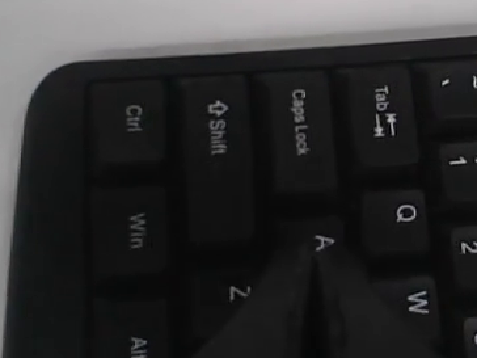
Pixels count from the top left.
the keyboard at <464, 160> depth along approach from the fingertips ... 3.4 cm
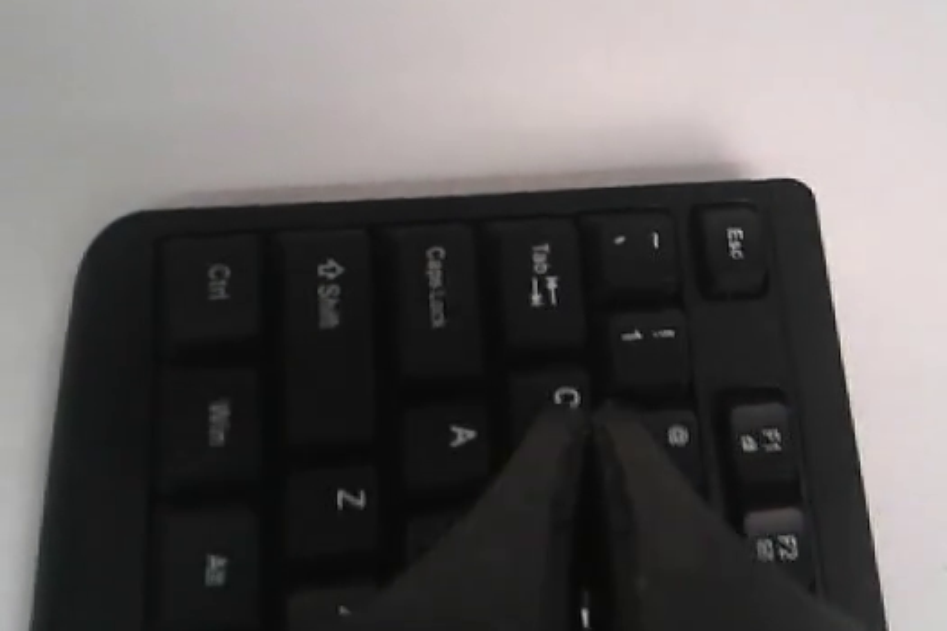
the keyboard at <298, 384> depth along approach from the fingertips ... 3.6 cm
